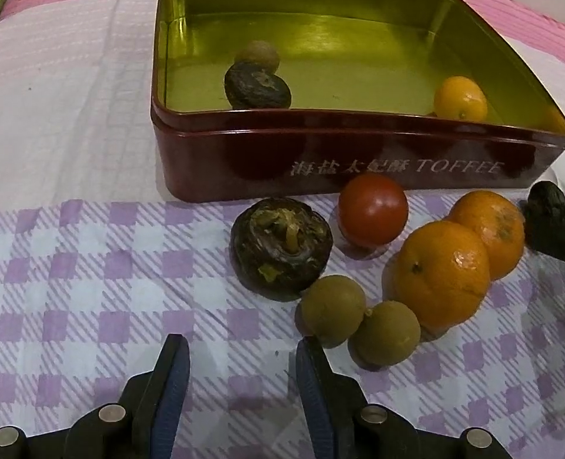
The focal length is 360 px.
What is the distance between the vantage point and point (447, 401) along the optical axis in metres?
0.130

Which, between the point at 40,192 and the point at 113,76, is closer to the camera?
the point at 40,192

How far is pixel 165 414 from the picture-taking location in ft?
0.263

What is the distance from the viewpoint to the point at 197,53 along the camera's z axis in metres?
0.214

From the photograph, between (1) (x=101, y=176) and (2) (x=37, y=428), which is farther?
(1) (x=101, y=176)

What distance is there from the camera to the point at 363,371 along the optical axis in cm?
13.3

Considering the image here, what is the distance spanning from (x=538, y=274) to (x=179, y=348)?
0.193 meters

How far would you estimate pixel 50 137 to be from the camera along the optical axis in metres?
0.167

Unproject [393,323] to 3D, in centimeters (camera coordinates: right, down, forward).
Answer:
(4.0, 3.2, 12.1)

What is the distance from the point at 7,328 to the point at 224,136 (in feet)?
0.398

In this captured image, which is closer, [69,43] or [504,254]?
[504,254]

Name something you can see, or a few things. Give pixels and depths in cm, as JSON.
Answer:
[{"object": "dark wrinkled fruit", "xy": [548, 203], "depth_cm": 16.4}, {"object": "dark red toffee tin", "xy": [357, 165], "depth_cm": 15.6}, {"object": "small brown fruit", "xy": [258, 56], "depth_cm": 18.8}, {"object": "orange fruit", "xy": [461, 97], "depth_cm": 18.6}, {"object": "tomato", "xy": [373, 210], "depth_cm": 14.2}]

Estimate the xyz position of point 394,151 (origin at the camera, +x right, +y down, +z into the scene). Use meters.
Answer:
(0.049, -0.034, 0.150)

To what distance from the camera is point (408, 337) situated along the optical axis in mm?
120

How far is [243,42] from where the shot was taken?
0.740ft

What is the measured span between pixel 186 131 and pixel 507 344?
0.173 m

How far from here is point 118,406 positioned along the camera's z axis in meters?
0.073

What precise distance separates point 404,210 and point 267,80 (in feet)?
0.306
